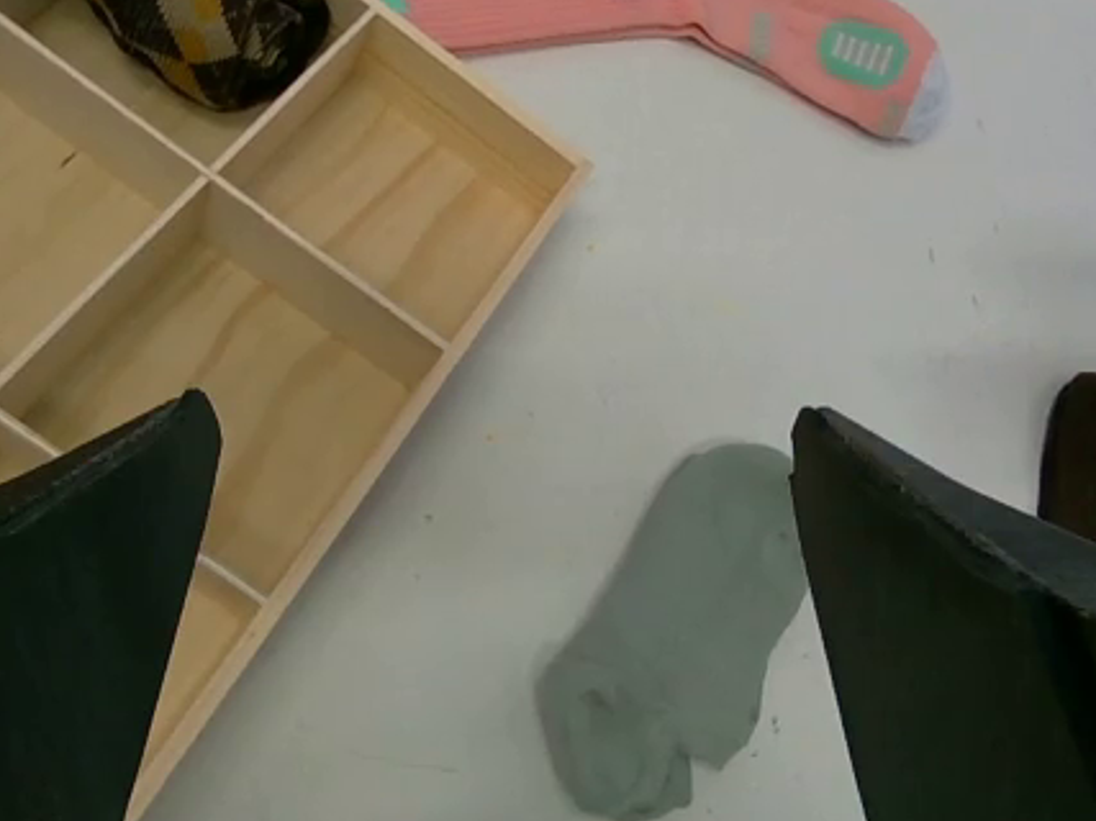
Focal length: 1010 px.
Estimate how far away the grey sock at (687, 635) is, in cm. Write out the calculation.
Actual size ≈ 7.9 cm
Endpoints: (608, 585), (760, 681)
Size in the image = √((760 - 608)² + (681 - 585)²) = 180 px
Depth = focal length · actual size / size in the image = 1010 · 7.9 / 180 = 44.3 cm
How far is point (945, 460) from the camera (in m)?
0.511
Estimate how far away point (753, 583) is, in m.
0.441
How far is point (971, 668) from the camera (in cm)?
8.7
